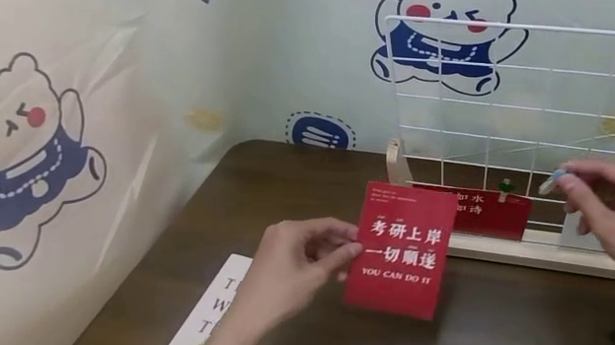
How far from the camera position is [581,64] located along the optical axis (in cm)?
49.1

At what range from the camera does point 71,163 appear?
25.25 inches

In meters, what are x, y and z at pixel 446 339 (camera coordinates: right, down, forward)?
(0.160, 0.212, 0.546)

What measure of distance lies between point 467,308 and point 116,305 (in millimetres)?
450

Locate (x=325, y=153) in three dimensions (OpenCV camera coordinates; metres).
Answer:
(0.034, -0.038, 0.856)

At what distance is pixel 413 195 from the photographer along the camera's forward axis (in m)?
0.466

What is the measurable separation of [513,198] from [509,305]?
0.141 m

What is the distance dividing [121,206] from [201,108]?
188 mm

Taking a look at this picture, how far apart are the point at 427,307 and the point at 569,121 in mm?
338

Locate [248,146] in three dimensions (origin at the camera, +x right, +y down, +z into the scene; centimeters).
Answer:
(-10.2, -5.5, 90.5)

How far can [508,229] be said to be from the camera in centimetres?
56.4

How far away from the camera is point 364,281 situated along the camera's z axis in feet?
1.612

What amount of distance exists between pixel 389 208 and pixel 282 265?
115 mm

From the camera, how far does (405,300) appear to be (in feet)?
1.581

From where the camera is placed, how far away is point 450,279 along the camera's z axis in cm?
57.2

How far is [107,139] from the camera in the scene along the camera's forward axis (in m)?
0.688

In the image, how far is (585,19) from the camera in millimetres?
434
